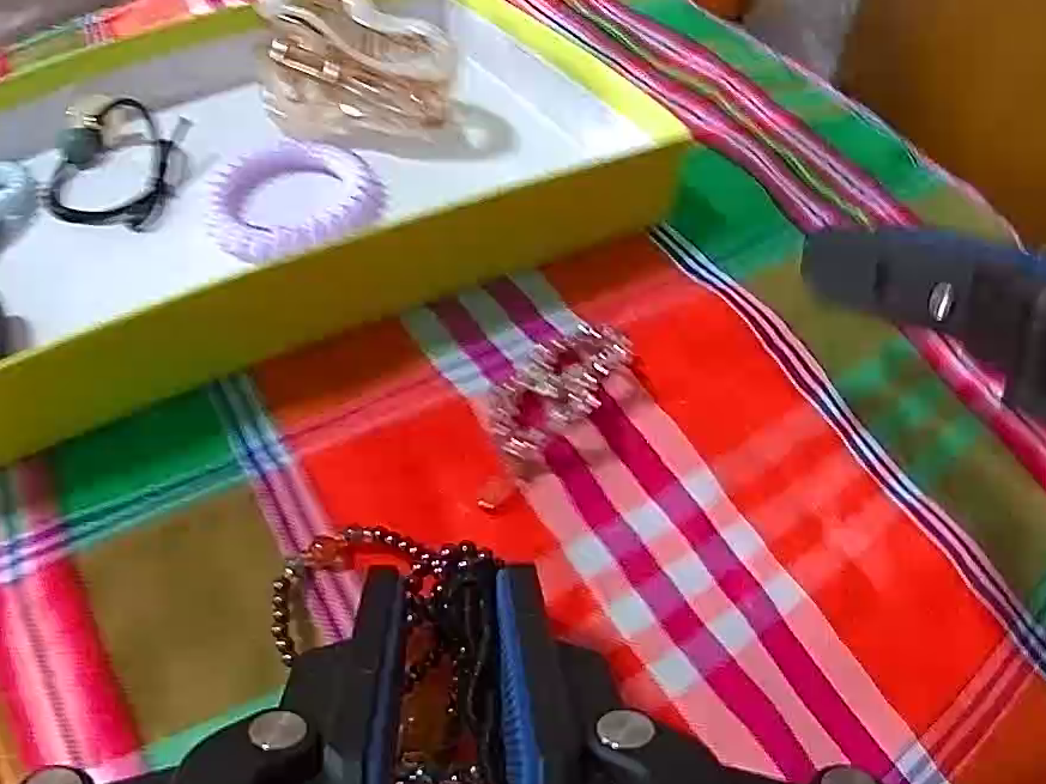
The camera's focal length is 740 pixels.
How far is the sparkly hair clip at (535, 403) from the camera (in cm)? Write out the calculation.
Actual size ~ 1.8 cm
Opposite edges: (511, 378), (563, 431)
Size in pixels = sqrt((563 - 511)**2 + (431 - 378)**2) = 74 px
Depth = focal length * actual size / size in pixels = 740 * 1.8 / 74 = 18.0 cm
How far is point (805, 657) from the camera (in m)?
0.136
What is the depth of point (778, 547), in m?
0.153
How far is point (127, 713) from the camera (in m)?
0.123
